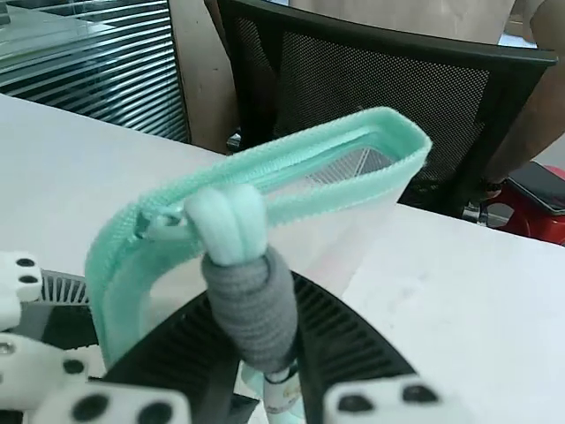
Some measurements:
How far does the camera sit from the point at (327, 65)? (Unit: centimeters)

roughly 65.4 centimeters

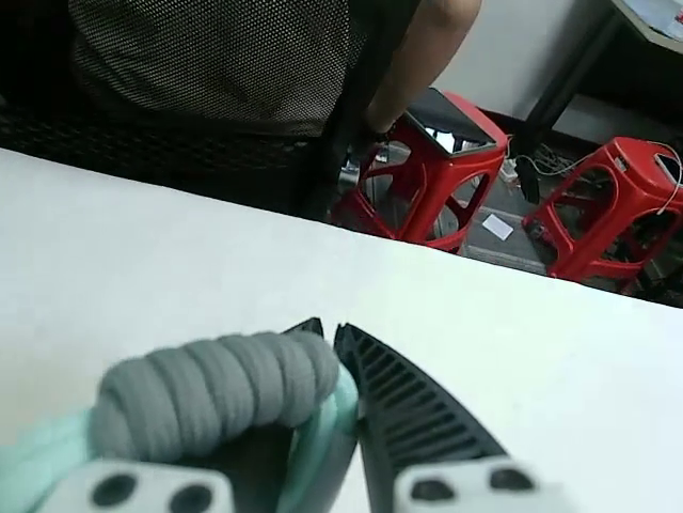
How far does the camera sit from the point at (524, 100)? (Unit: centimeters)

roughly 203.5 centimeters

